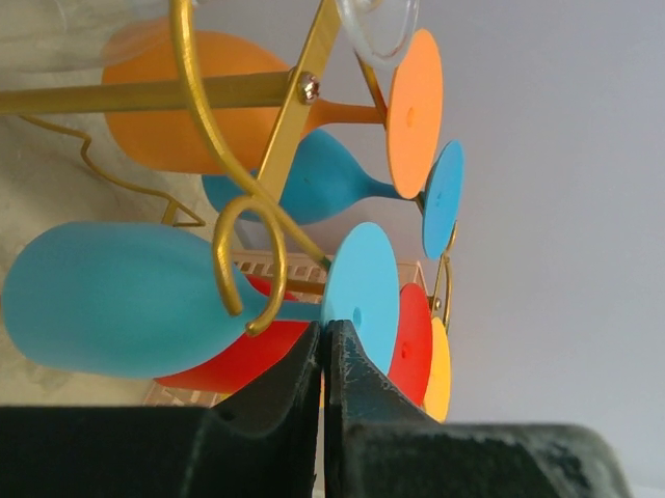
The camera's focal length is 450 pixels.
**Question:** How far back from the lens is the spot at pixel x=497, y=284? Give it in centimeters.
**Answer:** ~57 cm

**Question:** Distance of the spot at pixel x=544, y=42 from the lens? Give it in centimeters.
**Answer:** ~35 cm

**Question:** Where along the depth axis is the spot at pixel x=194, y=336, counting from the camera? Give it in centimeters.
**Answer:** ~19 cm

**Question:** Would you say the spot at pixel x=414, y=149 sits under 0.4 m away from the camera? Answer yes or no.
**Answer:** Yes

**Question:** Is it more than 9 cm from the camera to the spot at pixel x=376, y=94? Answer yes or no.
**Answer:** Yes

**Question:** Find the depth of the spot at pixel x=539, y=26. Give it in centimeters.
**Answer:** ~35 cm

